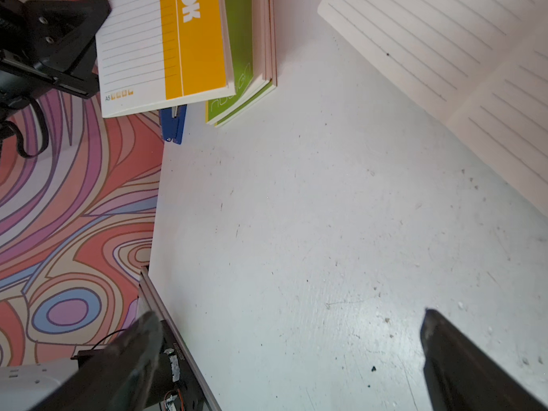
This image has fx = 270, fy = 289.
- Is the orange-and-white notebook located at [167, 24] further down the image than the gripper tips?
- No.
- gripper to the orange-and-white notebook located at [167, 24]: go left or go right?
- Left.
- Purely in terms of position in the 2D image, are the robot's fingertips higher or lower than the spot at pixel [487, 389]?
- Higher.
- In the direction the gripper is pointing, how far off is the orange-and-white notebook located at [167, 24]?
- Around 223 mm.
